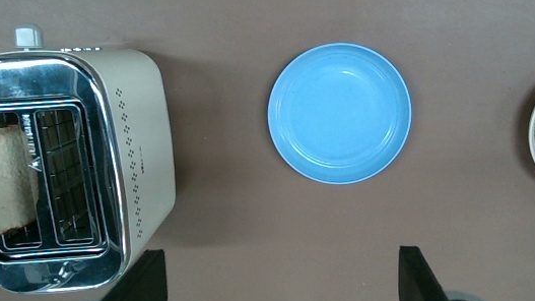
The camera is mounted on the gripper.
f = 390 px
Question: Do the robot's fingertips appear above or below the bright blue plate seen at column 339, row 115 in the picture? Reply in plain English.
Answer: In the picture, the robot's fingertips are below the bright blue plate seen at column 339, row 115.

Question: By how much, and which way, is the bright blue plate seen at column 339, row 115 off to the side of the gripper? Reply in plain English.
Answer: The TCP must translate sideways to align with the bright blue plate seen at column 339, row 115, by 5.2 centimetres right.

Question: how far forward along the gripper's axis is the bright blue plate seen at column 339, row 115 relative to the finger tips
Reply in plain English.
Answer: Looking down the gripper's axis, the fingertips are behind the bright blue plate seen at column 339, row 115 by 39.6 centimetres.

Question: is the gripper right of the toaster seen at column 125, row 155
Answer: Yes.

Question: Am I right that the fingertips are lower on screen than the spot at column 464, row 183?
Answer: Yes.

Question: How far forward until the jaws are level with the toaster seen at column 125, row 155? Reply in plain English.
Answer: The along-axis distance from the fingertips to the toaster seen at column 125, row 155 works out to 23.8 centimetres.

